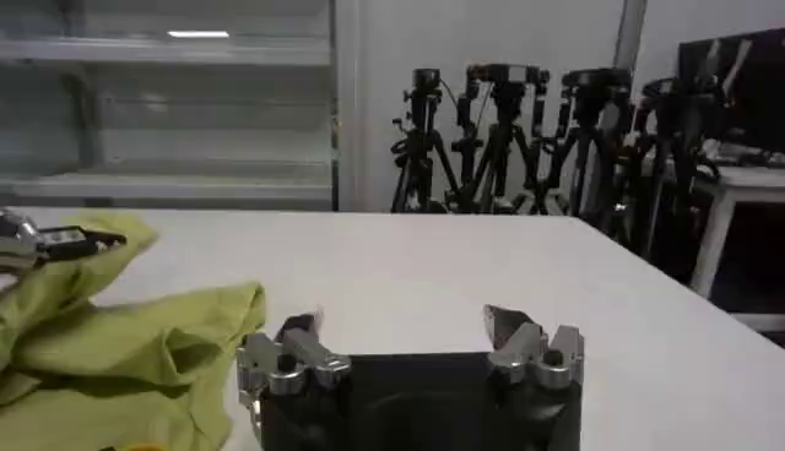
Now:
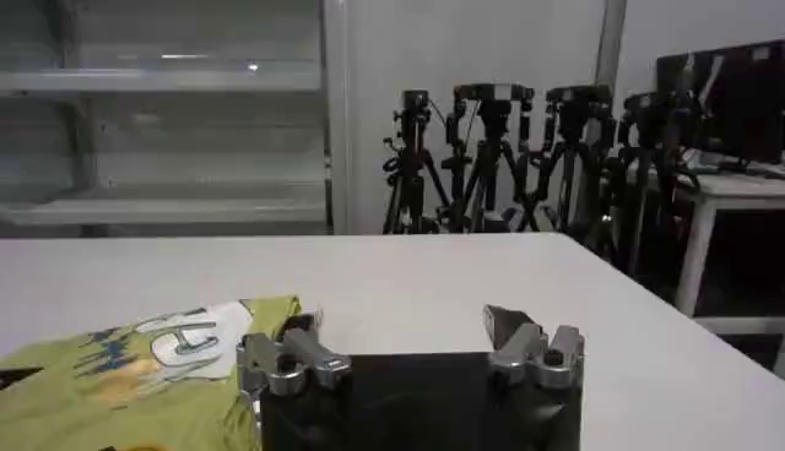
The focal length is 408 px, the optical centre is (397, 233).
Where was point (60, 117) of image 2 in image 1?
[66, 89]
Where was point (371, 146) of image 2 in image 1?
[380, 128]
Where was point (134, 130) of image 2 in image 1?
[140, 104]
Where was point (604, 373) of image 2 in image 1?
[622, 363]
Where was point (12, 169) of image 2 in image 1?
[17, 140]
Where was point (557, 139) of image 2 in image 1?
[572, 124]
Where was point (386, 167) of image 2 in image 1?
[395, 149]
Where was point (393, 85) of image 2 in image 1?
[404, 64]
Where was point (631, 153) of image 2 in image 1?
[647, 142]
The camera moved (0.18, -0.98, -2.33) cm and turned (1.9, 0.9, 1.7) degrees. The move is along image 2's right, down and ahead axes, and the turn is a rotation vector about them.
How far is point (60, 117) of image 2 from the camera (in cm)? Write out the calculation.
In image 1: (66, 89)
Lens distortion: small
Corrected for the turn = (66, 89) rotated by (-1.9, -0.9, -1.7) degrees = (55, 112)
Shift in x = 55 - 60 = -5 px, too small to triangulate
Estimated depth ~ 135.5 cm
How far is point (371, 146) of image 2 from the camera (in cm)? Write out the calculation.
In image 1: (380, 128)
Lens distortion: small
Corrected for the turn = (380, 128) rotated by (-1.9, -0.9, -1.7) degrees = (371, 143)
Shift in y = 143 - 146 = -3 px, too small to triangulate
Estimated depth ~ 169.5 cm
